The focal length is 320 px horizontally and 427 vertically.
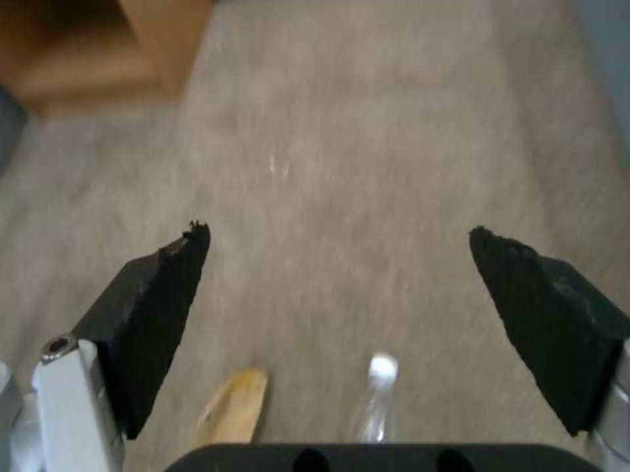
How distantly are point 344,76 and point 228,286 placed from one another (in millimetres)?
386

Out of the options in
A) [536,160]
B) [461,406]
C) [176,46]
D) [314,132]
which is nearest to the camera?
[461,406]

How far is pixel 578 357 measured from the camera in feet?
0.254

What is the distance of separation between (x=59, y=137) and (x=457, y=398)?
877 millimetres

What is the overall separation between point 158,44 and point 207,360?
52.1 cm

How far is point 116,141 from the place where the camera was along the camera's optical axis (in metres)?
0.677

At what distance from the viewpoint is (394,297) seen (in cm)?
44.6

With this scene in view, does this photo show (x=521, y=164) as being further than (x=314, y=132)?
No

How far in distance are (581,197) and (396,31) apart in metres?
0.414

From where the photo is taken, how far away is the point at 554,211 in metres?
0.457

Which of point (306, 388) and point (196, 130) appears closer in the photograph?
point (306, 388)

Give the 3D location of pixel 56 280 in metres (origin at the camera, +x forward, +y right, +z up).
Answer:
(0.555, -0.455, -0.057)

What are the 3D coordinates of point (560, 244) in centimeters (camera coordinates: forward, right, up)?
(43.7, 33.9, -0.7)

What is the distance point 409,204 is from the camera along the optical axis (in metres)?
0.500

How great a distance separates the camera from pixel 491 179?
494mm

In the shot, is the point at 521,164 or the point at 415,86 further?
the point at 415,86

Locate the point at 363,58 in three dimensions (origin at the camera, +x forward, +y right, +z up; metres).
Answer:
(0.652, 0.098, 0.275)

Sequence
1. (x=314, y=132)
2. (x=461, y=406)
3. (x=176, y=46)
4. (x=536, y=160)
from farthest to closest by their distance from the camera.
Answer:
(x=176, y=46) > (x=314, y=132) > (x=536, y=160) > (x=461, y=406)

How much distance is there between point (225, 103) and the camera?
66.8cm

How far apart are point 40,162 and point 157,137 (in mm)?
271

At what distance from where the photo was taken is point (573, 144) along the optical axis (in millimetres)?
496

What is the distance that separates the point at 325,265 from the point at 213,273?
18.0 centimetres

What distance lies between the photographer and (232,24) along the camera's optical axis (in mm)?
779
